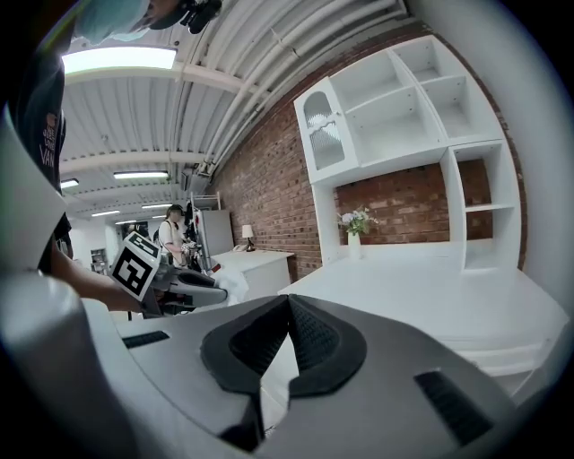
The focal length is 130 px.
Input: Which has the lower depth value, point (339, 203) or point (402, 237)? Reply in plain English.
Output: Checking point (339, 203) against point (402, 237), the one with less depth is point (402, 237).
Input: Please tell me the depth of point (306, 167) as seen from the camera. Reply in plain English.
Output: Relative to the camera, point (306, 167) sits at a depth of 1195 millimeters.
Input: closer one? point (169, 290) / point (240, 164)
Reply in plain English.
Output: Between point (169, 290) and point (240, 164), the one that comes first in depth is point (169, 290).
